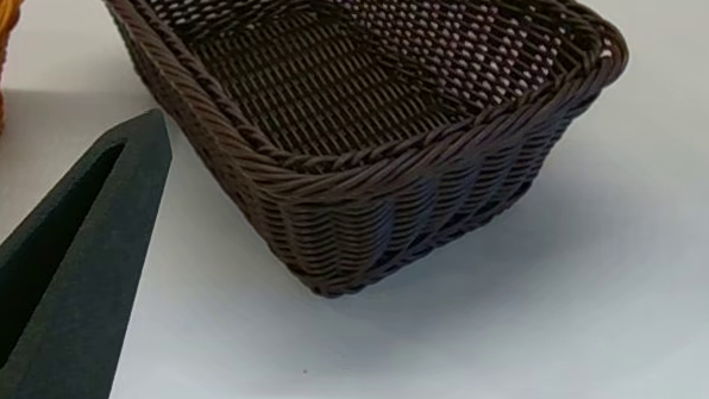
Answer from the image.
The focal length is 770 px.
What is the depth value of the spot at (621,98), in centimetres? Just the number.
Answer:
45
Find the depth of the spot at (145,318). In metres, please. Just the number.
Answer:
0.34
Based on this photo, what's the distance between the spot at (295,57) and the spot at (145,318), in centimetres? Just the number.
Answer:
21
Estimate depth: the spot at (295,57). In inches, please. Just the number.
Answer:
19
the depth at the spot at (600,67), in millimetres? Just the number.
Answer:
323
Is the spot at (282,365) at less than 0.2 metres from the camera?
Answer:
No
